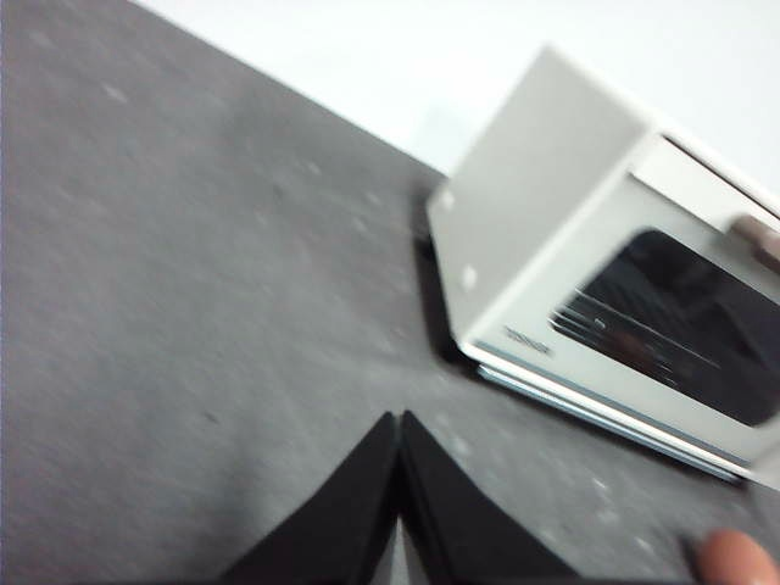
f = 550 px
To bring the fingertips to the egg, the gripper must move 21.4 cm to the right, 21.6 cm down and 16.9 cm forward.
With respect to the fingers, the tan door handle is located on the right.
